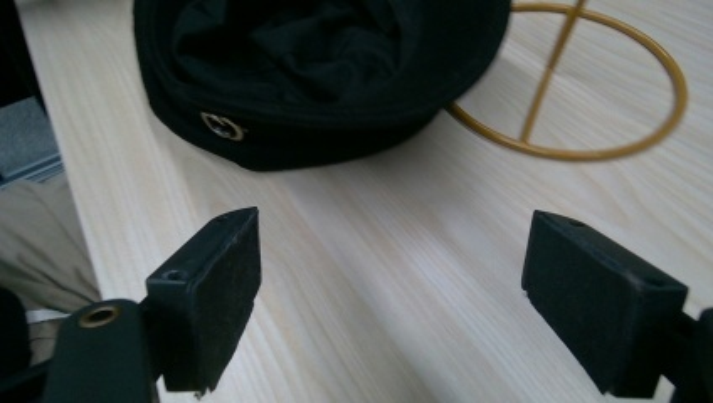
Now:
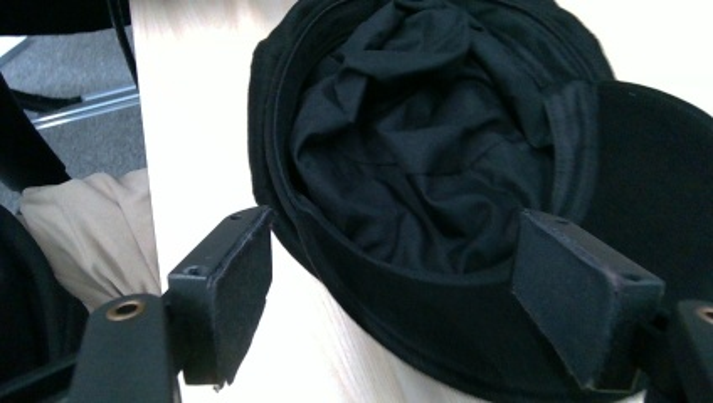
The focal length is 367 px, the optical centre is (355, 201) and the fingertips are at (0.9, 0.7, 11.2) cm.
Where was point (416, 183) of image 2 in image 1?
[285, 63]
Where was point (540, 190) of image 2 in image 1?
[393, 54]
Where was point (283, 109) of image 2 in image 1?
[160, 26]
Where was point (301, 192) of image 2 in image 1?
[185, 80]
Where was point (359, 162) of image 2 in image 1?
[245, 73]
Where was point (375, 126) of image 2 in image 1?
[249, 35]
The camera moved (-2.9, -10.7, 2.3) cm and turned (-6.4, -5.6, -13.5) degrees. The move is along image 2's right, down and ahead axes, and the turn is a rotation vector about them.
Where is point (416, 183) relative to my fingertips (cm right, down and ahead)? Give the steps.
Match in image 1: (285, 63)
Lens distortion: small
Corrected for the turn = (285, 63) rotated by (6.4, 5.6, 13.5) degrees = (359, 7)
Disparity in y = 7 − 183 = -176 px
Pixels from centre = 7 − 201 = -194 px
Depth = (focal length × move down − pixels from centre × move ahead) / disparity = (367 × (-10.7) − (-194) × 2.3) / (-176) = (-3926.9 − (-446.2)) / (-176) = -3480.7 / (-176) = 19.8 cm
Right of the camera = (x − centre x) × depth / focal length = (416 − 355) × 19.8 / 367 = 3.3 cm
Down from the camera = (y − centre y) × depth / focal length = (183 − 201) × 19.8 / 367 = -1.0 cm
Offset = (right, down, depth) − fingertips = (3.3, -1.0, 19.8) − (0.9, 0.7, 11.2) = (2.4, -1.7, 8.6) cm
Would the fingertips close on that exact spot? no
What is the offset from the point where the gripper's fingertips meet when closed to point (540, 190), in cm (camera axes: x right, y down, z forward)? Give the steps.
Match in image 1: (393, 54)
Lens distortion: small
Corrected for the turn = (393, 54) rotated by (6.4, 5.6, 13.5) degrees = (473, 19)
Disparity in y = 19 − 190 = -171 px
Pixels from centre = 19 − 201 = -182 px
Depth = (focal length × move down − pixels from centre × move ahead) / disparity = (367 × (-10.7) − (-182) × 2.3) / (-171) = (-3926.9 − (-418.6)) / (-171) = -3508.3 / (-171) = 20.5 cm
Right of the camera = (x − centre x) × depth / focal length = (540 − 355) × 20.5 / 367 = 10.3 cm
Down from the camera = (y − centre y) × depth / focal length = (190 − 201) × 20.5 / 367 = -0.6 cm
Offset = (right, down, depth) − fingertips = (10.3, -0.6, 20.5) − (0.9, 0.7, 11.2) = (9.4, -1.3, 9.3) cm
Would the fingertips close on that exact spot? no
